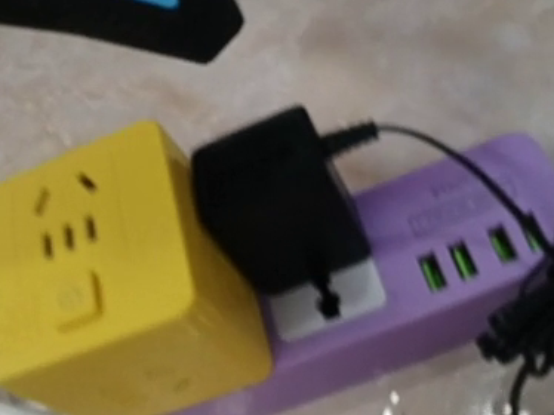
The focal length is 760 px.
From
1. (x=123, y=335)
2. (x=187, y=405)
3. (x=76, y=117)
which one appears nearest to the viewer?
(x=123, y=335)

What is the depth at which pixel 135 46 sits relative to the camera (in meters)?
0.16

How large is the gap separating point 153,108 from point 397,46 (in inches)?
4.37

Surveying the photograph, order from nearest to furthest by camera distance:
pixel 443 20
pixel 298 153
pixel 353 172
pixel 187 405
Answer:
1. pixel 298 153
2. pixel 187 405
3. pixel 353 172
4. pixel 443 20

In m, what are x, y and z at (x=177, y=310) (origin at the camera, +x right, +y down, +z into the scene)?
(-0.022, 0.023, 0.167)

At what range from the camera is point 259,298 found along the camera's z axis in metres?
0.23

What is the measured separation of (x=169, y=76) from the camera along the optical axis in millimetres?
341

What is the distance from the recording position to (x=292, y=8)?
340 millimetres

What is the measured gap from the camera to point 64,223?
0.616 feet

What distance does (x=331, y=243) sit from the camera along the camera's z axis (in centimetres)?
21.1

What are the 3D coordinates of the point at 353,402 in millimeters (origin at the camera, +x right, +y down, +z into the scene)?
(24, 62, 235)

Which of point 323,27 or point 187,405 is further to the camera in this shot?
point 323,27

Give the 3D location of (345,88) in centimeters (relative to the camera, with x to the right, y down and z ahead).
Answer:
(2.8, -4.8, 30.4)

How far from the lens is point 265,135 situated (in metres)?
0.20

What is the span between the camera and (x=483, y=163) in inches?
8.98

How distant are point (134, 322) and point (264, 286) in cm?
6.0

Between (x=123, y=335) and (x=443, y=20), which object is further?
(x=443, y=20)

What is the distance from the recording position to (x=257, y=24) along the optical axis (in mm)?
342

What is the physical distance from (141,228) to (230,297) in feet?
0.11

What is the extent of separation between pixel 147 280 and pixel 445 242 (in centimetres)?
9.2

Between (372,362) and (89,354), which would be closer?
(89,354)

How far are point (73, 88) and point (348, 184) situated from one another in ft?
0.52

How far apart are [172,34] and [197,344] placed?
73mm
